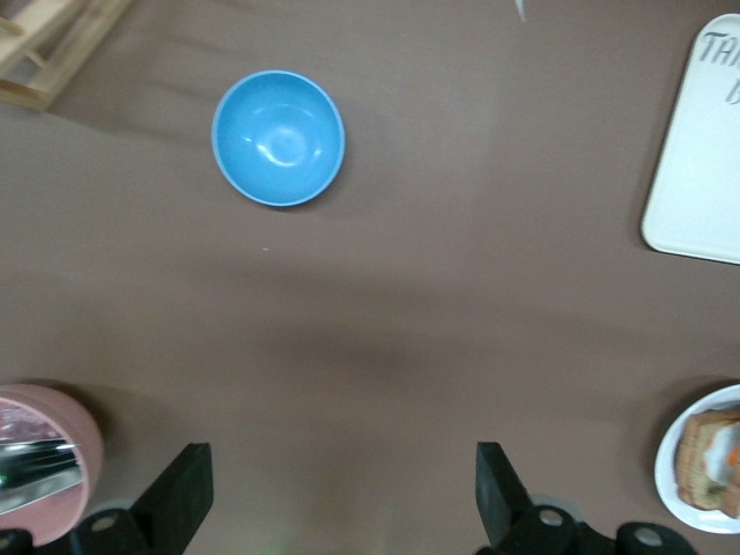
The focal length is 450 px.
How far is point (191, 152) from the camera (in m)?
0.51
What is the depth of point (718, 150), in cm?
52.0
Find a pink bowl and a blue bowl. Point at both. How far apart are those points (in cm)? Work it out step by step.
Pink bowl: pixel (50, 517), depth: about 54.1 cm
Blue bowl: pixel (279, 130), depth: about 49.0 cm
Offset in the image plane: about 53.8 cm
Depth offset = 54.1 - 49.0 = 5.1 cm
Distance = sqrt(offset in the image plane^2 + depth offset^2) = sqrt(53.8^2 + 5.1^2) = 54.0 cm
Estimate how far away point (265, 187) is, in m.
0.49
